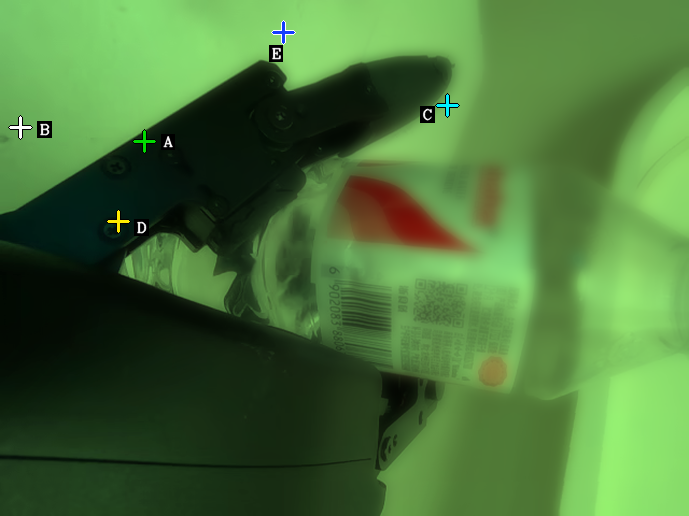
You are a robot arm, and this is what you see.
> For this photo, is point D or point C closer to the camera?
point D
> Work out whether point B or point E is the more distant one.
point E
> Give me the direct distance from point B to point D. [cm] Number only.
15.3
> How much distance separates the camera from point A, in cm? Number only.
7.4
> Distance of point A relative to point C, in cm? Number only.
66.6
